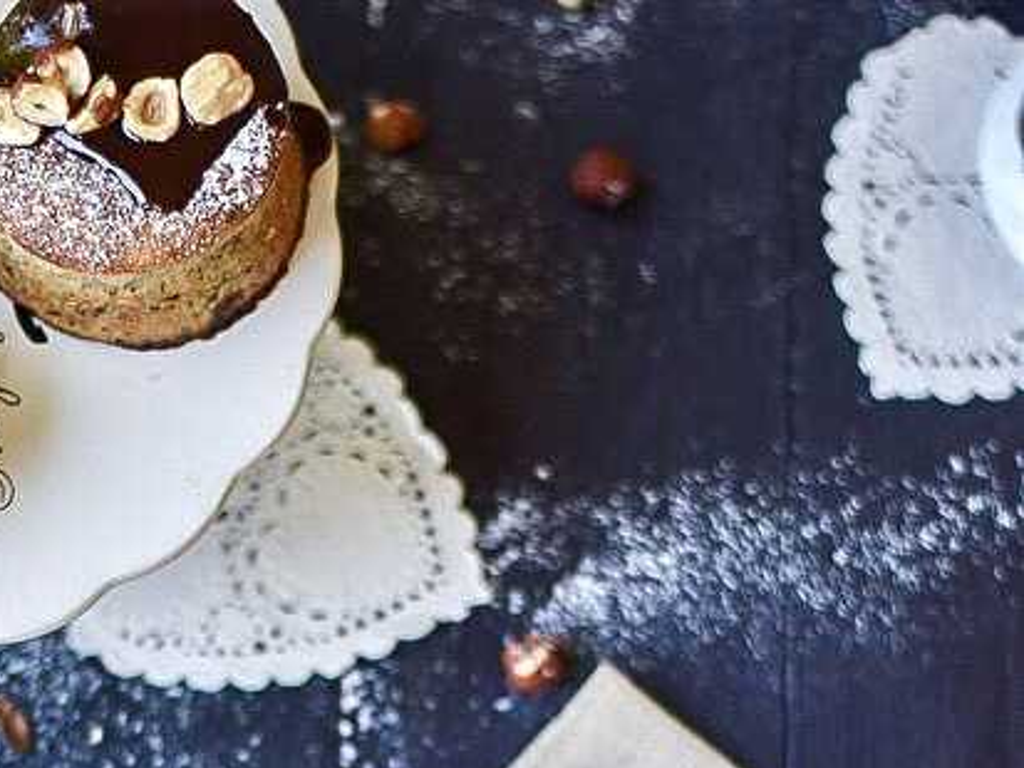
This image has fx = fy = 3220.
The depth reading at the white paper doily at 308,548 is 903 mm.
